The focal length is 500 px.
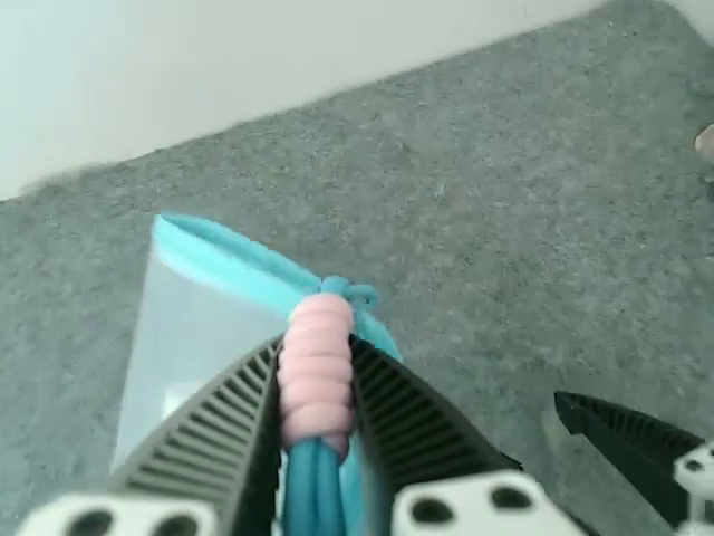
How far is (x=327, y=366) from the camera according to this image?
11.1cm

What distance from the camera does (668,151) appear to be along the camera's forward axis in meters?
0.406

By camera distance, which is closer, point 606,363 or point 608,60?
point 606,363

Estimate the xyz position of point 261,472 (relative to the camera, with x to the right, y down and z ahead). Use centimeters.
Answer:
(-1.7, 3.5, 8.8)

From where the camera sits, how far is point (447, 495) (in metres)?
0.073

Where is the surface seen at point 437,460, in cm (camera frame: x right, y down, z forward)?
(1.3, 3.1, 8.4)

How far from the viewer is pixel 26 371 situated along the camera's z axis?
0.334 meters

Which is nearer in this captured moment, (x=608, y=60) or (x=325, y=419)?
(x=325, y=419)

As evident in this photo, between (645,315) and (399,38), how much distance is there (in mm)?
293

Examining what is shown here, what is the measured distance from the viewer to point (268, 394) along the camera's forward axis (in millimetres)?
104

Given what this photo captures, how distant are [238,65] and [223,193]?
10.1 cm

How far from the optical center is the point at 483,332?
13.29 inches

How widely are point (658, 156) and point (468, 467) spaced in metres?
0.410

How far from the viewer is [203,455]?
86 mm

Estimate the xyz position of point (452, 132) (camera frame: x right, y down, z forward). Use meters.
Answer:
(0.079, -0.116, 0.418)

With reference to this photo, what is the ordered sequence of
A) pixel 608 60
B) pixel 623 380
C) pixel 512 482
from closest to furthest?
pixel 512 482 < pixel 623 380 < pixel 608 60

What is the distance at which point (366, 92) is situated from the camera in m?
0.442

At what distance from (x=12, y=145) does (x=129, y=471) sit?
1.213 ft

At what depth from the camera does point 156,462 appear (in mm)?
84

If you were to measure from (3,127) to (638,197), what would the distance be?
46.2 centimetres

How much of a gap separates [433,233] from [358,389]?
10.91 inches

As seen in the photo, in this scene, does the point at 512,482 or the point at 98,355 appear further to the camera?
the point at 98,355

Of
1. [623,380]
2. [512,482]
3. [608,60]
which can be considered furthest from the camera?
[608,60]
